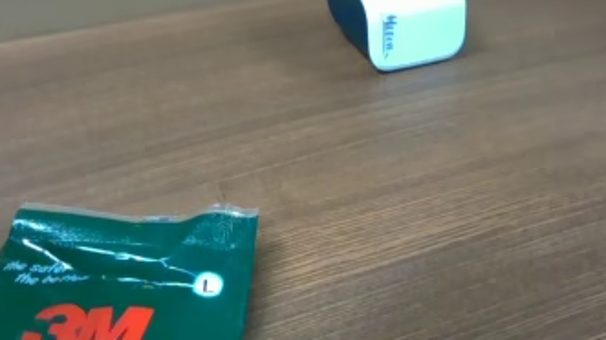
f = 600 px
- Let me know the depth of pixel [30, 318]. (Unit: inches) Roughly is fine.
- 11 in
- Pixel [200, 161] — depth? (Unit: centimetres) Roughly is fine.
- 40 cm
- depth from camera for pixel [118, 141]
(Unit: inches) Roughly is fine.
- 17 in
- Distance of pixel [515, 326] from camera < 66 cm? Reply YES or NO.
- YES
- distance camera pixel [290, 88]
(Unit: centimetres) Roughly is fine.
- 47 cm
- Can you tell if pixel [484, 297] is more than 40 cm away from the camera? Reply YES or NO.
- NO
